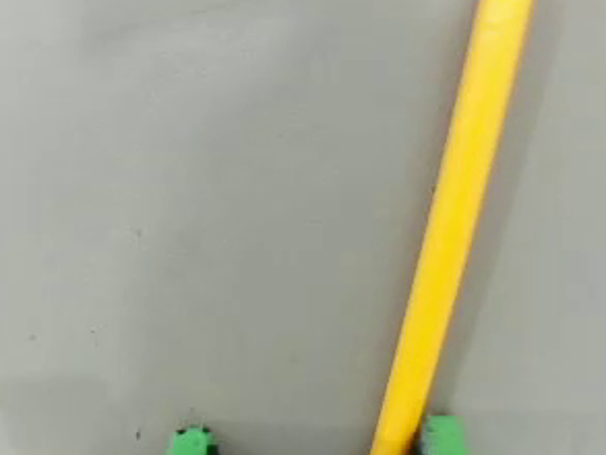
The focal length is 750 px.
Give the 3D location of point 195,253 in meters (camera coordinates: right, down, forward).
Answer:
(-0.018, 0.004, 0.128)

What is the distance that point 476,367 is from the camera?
5.38 inches

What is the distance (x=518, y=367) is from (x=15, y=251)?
3.76 inches

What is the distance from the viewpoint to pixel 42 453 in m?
0.145

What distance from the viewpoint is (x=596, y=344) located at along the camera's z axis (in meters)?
0.135

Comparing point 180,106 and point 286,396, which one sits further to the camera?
point 286,396

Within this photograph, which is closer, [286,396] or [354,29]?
[354,29]

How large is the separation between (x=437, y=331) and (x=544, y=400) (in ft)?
0.098

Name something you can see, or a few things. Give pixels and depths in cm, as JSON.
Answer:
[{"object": "orange pencil", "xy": [443, 261], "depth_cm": 12.5}]

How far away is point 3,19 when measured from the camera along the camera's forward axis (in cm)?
11.1

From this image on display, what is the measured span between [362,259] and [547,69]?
4.5cm

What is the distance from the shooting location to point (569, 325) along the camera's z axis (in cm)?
13.3

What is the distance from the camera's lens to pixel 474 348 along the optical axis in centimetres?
13.5

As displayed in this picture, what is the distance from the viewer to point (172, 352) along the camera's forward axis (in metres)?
0.135

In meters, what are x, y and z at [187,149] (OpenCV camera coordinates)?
(-0.019, -0.013, 0.121)

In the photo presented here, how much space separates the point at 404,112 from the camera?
11.8 cm
